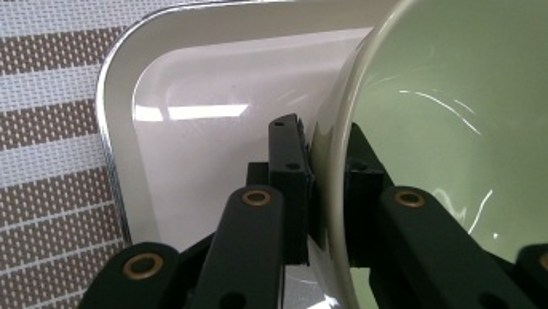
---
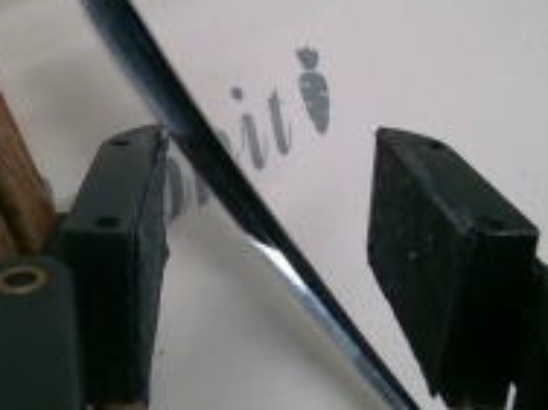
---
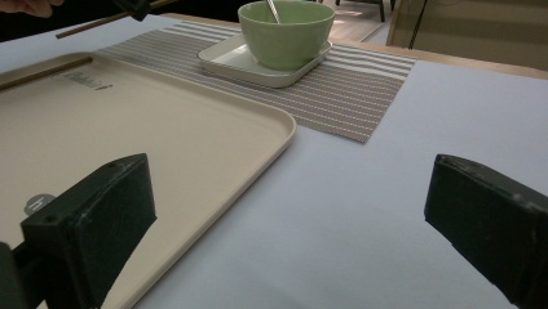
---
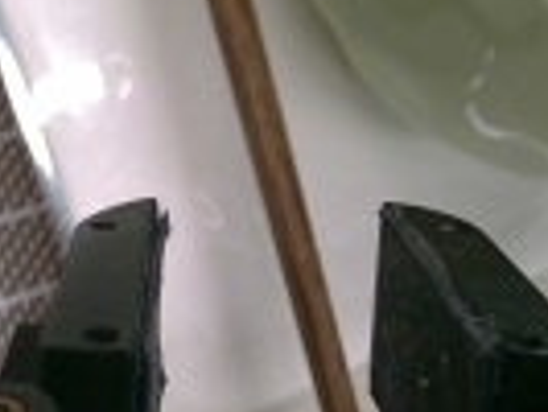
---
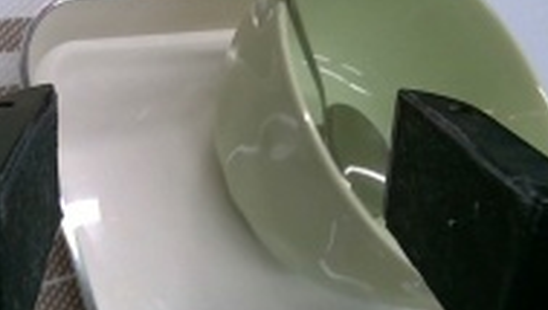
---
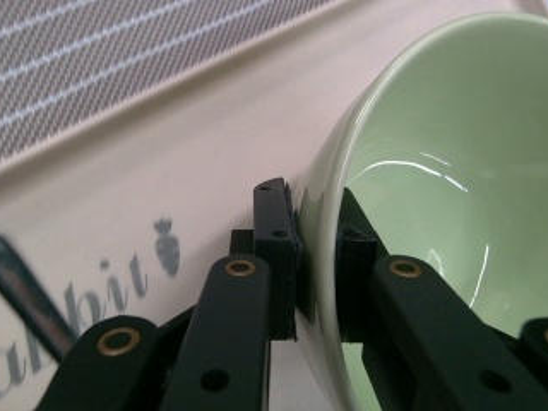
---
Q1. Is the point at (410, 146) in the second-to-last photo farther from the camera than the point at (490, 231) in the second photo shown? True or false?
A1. True.

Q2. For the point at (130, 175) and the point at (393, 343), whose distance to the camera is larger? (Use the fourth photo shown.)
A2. The point at (130, 175).

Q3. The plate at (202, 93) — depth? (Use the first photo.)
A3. Roughly 121 mm.

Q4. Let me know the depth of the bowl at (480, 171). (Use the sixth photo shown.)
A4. Roughly 155 mm.

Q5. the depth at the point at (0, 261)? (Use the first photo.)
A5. Roughly 103 mm.

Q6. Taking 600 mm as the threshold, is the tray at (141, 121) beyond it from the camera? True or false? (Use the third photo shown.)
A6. False.

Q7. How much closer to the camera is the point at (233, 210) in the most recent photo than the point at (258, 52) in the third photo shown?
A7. 215 mm.

